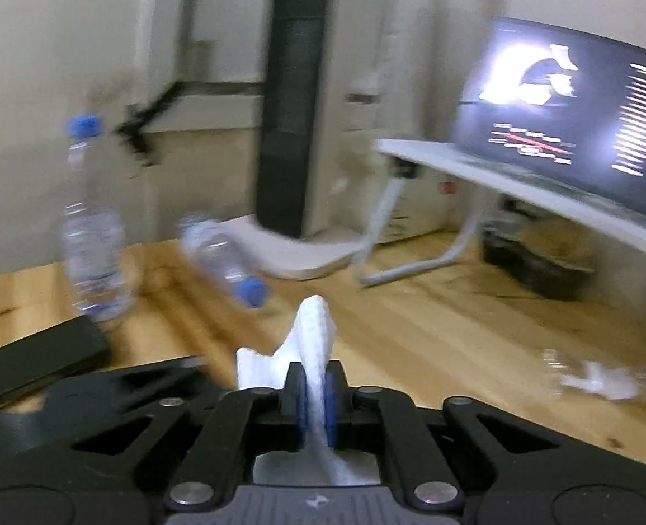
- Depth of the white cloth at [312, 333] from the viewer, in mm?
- Somewhere near 137 millimetres.
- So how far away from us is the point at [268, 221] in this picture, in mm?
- Looks like 636 millimetres.
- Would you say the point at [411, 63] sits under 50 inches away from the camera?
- yes
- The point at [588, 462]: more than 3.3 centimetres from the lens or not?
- yes
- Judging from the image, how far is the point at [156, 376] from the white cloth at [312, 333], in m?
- I get 0.086 metres.
